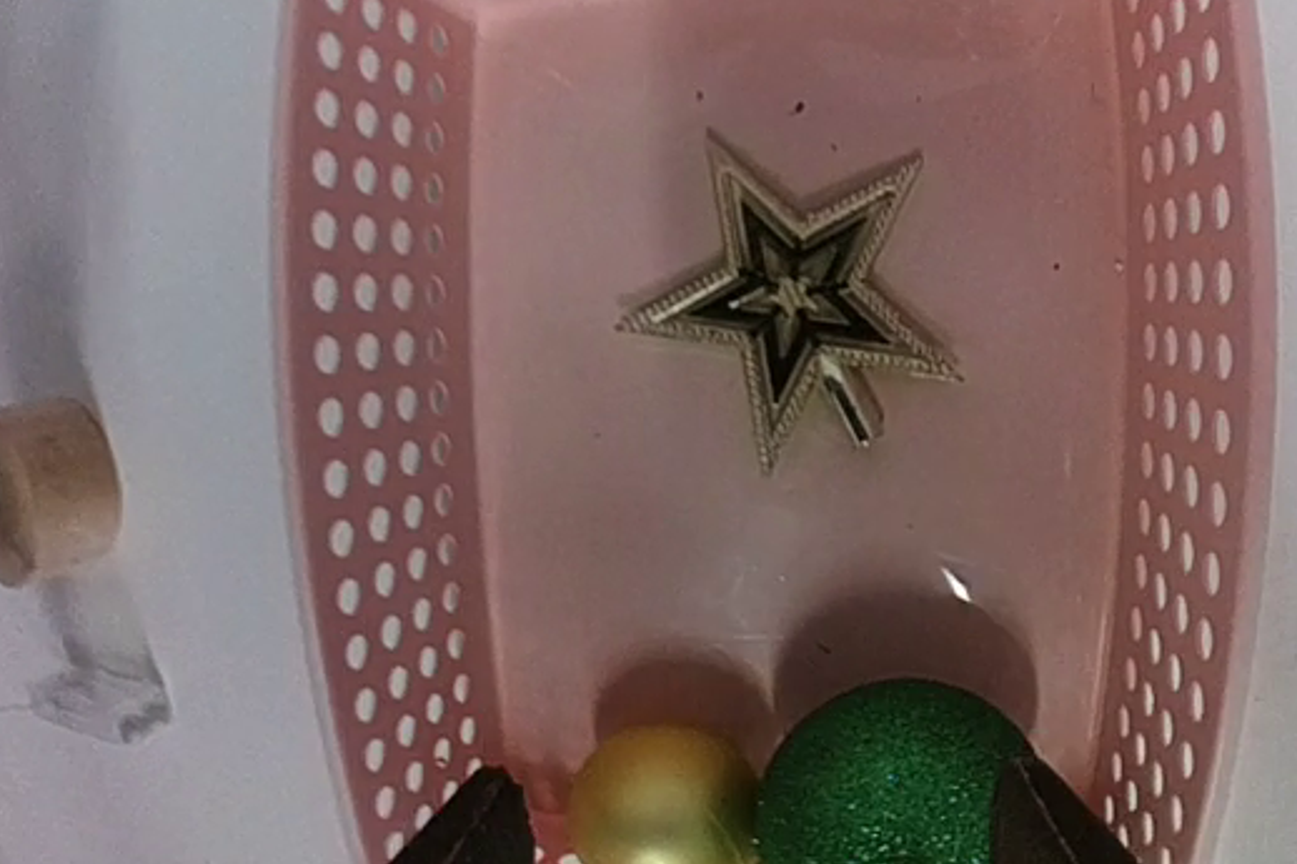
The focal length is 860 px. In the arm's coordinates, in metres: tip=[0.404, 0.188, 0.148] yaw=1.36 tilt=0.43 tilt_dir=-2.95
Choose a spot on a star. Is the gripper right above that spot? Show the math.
Star: pixel (784, 299)
Going straight down, the gripper lands at: (853, 526)
Error right in the picture ≈ -0.018 m
Error up in the picture ≈ 0.063 m
Picture right, in the arm's axes = (cos(yaw), sin(yaw)) = (cos(1.36), sin(1.36)) = (0.209, 0.978)
Picture up, in the arm's axes = (-sin(yaw), cos(yaw)) = (-0.978, 0.209)
Move = error right * picture right + error up * picture up = -0.018 * (0.209, 0.978) + 0.063 * (-0.978, 0.209) = (-0.065, -0.004) m
New position = tip + move = (0.404, 0.188) + (-0.065, -0.004) = (0.339, 0.184) m
Length of the move = sqrt((-0.065)^2 + (-0.004)^2) = 0.065 m
Lined up (within 0.02 m)? 0.065 >= 0.02, so no
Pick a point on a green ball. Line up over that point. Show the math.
Green ball: pixel (892, 817)
Going straight down, the gripper lands at: (853, 526)
Error right in the picture ≈ 0.014 m
Error up in the picture ≈ -0.055 m
Picture right, in the arm's axes = (cos(yaw), sin(yaw)) = (cos(1.36), sin(1.36)) = (0.209, 0.978)
Picture up, in the arm's axes = (-sin(yaw), cos(yaw)) = (-0.978, 0.209)
Move = error right * picture right + error up * picture up = 0.014 * (0.209, 0.978) + (-0.055) * (-0.978, 0.209) = (0.057, 0.002) m
New position = tip + move = (0.404, 0.188) + (0.057, 0.002) = (0.461, 0.190) m
Length of the move = sqrt(0.057^2 + 0.002^2) = 0.057 m
Already lined up (within 0.02 m)? 0.057 >= 0.02, so no
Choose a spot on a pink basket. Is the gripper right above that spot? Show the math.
Pink basket: pixel (384, 274)
Going straight down, the gripper lands at: (853, 526)
Error right in the picture ≈ -0.117 m
Error up in the picture ≈ 0.071 m
Picture right, in the arm's axes = (cos(yaw), sin(yaw)) = (cos(1.36), sin(1.36)) = (0.209, 0.978)
Picture up, in the arm's axes = (-sin(yaw), cos(yaw)) = (-0.978, 0.209)
Move = error right * picture right + error up * picture up = -0.117 * (0.209, 0.978) + 0.071 * (-0.978, 0.209) = (-0.094, -0.100) m
New position = tip + move = (0.404, 0.188) + (-0.094, -0.100) = (0.310, 0.088) m
Length of the move = sqrt((-0.094)^2 + (-0.100)^2) = 0.137 m
Lined up (within 0.02 m)? 0.137 >= 0.02, so no
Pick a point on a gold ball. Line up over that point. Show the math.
Gold ball: pixel (664, 817)
Going straight down, the gripper lands at: (853, 526)
Error right in the picture ≈ -0.046 m
Error up in the picture ≈ -0.072 m
Picture right, in the arm's axes = (cos(yaw), sin(yaw)) = (cos(1.36), sin(1.36)) = (0.209, 0.978)
Picture up, in the arm's axes = (-sin(yaw), cos(yaw)) = (-0.978, 0.209)
Move = error right * picture right + error up * picture up = -0.046 * (0.209, 0.978) + (-0.072) * (-0.978, 0.209) = (0.061, -0.060) m
New position = tip + move = (0.404, 0.188) + (0.061, -0.060) = (0.465, 0.128) m
Length of the move = sqrt(0.061^2 + (-0.060)^2) = 0.086 m
Already lined up (within 0.02 m)? 0.086 >= 0.02, so no
